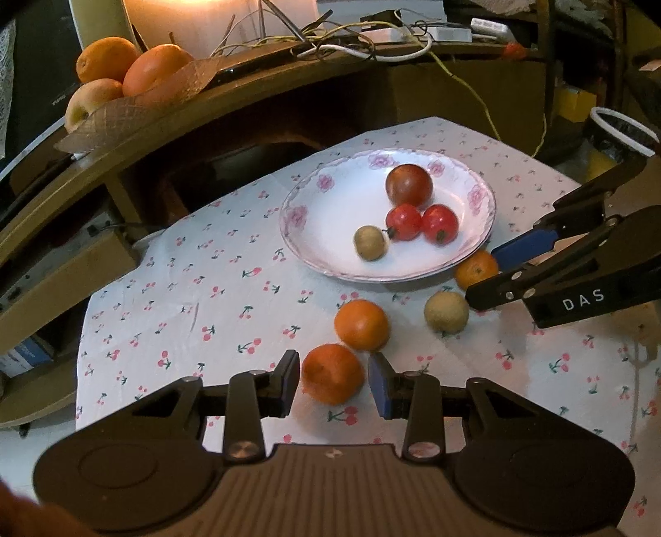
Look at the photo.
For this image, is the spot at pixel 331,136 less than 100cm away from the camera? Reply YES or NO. YES.
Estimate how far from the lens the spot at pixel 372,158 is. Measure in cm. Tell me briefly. The depth of the spot at pixel 372,158 is 30.5cm.
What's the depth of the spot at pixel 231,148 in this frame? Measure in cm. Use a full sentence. From where the picture was taken, the spot at pixel 231,148 is about 38.9cm away.
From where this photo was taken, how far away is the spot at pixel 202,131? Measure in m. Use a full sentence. Along the camera's viewing axis, the spot at pixel 202,131 is 0.405m out.
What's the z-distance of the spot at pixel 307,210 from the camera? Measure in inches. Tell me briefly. The depth of the spot at pixel 307,210 is 11.1in.
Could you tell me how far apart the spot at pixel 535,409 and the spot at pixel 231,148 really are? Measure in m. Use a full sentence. Measured in 3D, the distance from the spot at pixel 535,409 to the spot at pixel 231,148 is 0.444m.
